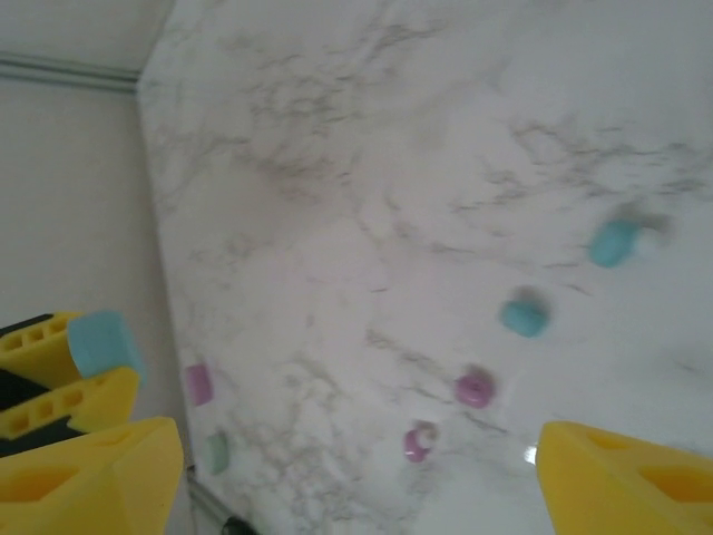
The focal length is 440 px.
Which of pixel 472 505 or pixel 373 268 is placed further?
pixel 373 268

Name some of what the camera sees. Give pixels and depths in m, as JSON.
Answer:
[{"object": "case", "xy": [106, 340], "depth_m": 0.237}]

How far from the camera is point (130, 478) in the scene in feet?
0.244

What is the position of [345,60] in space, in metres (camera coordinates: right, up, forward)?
(-0.008, 0.152, 0.317)

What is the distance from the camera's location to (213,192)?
0.544m

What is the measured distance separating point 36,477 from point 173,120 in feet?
2.140

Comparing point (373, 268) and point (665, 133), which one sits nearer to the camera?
point (665, 133)

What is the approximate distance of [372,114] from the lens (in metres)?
0.302

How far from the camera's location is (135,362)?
248 mm

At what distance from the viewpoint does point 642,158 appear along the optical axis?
0.178 meters

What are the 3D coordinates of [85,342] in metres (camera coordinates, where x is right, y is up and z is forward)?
(-0.146, -0.038, 0.234)

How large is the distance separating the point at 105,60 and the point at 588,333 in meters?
0.860

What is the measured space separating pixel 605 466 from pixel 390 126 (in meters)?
0.255

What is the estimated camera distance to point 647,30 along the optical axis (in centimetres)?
17.2

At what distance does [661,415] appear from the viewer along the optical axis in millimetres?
184

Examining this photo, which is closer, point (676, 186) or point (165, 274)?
point (676, 186)

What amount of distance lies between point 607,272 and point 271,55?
1.115 ft

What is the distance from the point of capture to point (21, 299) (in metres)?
0.687
